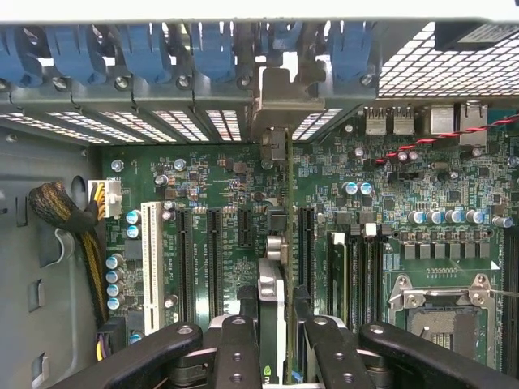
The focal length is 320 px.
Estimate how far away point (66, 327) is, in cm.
18.0
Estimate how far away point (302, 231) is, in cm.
21.3
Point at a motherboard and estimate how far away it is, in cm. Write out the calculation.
Pixel: (397, 239)
Endpoints: (106, 226), (509, 248)
Apparent span = √((509 - 106)² + (248 - 226)²) = 404 px
Physical span ≈ 27.7 cm
Distance = focal length × physical span / apparent span = 320 × 27.7 / 404 = 21.9 cm
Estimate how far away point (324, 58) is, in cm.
10.4
